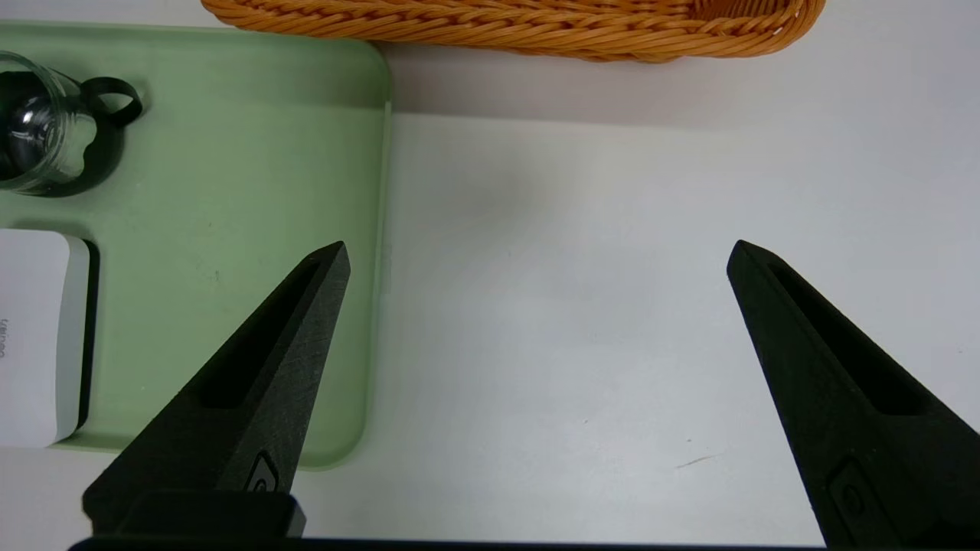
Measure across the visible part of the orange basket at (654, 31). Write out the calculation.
Actual size ≈ 25.1 cm
Edge pixels: (260, 31), (806, 31)
Size in pixels = 806 - 260 = 546 px
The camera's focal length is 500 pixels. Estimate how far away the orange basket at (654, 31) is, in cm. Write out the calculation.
Depth = focal length · actual size / size in pixels = 500 · 25.1 / 546 = 23.0 cm
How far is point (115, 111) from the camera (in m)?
0.312
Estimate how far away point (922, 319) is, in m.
0.296
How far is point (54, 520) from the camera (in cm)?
31.8
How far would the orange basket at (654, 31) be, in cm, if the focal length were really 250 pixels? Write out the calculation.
Depth = focal length · actual size / size in pixels = 250 · 25.1 / 546 = 11.5 cm
